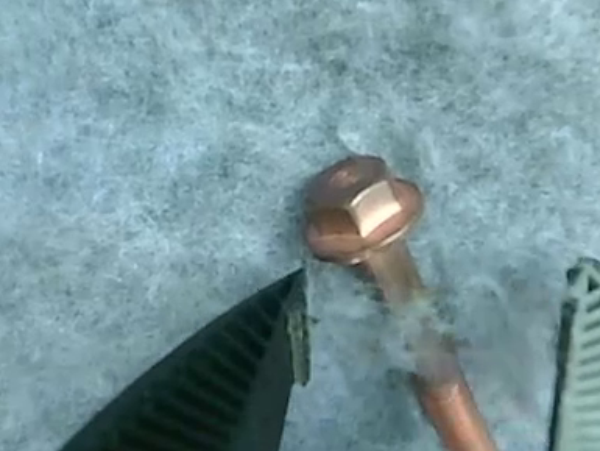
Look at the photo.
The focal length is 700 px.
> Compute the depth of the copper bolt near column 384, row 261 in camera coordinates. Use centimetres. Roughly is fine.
~12 centimetres
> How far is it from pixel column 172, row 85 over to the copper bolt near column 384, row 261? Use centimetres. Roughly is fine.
~5 centimetres
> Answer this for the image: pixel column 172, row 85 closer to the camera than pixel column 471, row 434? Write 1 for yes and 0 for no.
1
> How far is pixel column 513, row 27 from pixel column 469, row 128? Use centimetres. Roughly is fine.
~2 centimetres
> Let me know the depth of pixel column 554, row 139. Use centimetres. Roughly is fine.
~12 centimetres
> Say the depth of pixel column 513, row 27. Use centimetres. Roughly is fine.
~11 centimetres
